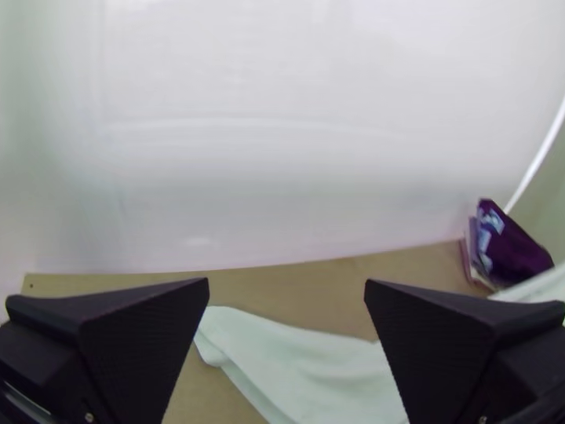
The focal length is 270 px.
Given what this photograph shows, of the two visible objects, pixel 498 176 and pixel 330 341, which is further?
pixel 498 176

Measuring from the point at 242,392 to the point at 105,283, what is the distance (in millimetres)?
262

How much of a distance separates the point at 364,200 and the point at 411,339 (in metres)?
0.48

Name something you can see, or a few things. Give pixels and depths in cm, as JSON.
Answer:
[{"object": "t-shirt", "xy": [304, 361], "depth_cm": 33.2}]

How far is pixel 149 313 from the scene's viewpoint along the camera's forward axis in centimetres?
6.3

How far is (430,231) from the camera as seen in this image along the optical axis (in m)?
0.66

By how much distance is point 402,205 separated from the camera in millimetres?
583

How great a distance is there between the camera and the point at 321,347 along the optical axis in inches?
13.91

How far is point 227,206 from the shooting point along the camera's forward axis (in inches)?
17.24

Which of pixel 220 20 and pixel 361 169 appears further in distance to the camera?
pixel 361 169

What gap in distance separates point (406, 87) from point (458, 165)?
0.30 meters

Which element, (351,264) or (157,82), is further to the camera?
(351,264)

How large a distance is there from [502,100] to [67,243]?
94.9cm

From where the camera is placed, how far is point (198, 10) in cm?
22.3

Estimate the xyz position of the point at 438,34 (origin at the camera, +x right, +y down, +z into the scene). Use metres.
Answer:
(0.242, -0.280, 0.303)

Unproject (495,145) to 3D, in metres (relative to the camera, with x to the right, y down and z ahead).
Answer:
(0.570, -0.181, 0.544)

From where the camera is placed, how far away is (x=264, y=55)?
0.29 m

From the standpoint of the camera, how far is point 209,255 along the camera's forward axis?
1.657ft
